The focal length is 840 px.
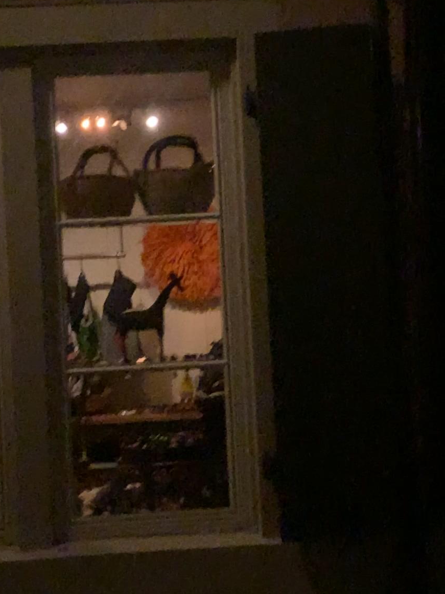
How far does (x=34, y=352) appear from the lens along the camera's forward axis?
101 inches

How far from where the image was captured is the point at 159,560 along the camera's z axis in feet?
8.43

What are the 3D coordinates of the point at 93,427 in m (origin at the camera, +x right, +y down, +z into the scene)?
(-0.41, 0.41, 2.65)

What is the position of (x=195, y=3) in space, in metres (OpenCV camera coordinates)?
(-0.09, -0.90, 2.57)

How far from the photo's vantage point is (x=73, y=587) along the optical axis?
252 centimetres

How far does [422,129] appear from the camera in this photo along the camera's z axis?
264 centimetres

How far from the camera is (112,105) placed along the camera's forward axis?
164 inches

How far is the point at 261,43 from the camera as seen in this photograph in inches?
101

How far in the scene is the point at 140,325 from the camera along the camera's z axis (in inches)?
105

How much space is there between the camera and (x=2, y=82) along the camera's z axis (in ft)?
8.31

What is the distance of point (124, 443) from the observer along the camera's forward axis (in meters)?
2.71

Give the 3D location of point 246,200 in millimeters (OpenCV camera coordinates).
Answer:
(72, -300, 2585)
